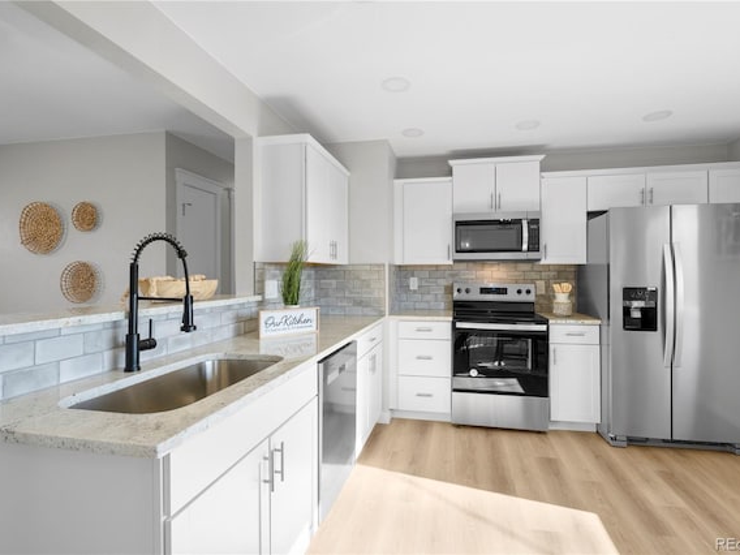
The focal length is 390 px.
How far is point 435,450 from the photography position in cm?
277

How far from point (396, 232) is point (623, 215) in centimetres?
182

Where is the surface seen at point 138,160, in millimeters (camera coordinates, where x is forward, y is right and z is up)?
(3382, -1970, 996)

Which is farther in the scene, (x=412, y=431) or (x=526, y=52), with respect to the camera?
(x=412, y=431)

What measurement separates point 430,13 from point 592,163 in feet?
8.75

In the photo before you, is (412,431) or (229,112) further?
(412,431)

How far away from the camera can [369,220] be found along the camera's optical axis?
3356 millimetres

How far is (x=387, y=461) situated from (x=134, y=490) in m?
1.99

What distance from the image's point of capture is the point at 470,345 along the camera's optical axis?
3.16m

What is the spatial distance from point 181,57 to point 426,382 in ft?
9.13

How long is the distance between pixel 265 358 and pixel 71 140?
10.6 ft

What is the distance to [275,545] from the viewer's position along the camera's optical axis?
1.41 meters

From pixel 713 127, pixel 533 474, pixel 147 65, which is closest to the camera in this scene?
pixel 147 65

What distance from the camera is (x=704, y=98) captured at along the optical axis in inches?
97.8

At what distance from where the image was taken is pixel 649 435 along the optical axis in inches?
108

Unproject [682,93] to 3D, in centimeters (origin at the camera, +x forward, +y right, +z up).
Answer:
(241, 200, 118)

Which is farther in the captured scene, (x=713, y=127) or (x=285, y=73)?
(x=713, y=127)

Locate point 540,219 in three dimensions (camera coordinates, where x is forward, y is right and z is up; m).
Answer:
(3.31, 1.48, 0.50)

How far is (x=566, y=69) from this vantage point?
84.8 inches

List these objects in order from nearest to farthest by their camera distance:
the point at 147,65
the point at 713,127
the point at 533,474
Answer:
1. the point at 147,65
2. the point at 533,474
3. the point at 713,127

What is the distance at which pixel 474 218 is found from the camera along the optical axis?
11.2 feet

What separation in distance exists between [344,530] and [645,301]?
2.52 m

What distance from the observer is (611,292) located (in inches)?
111
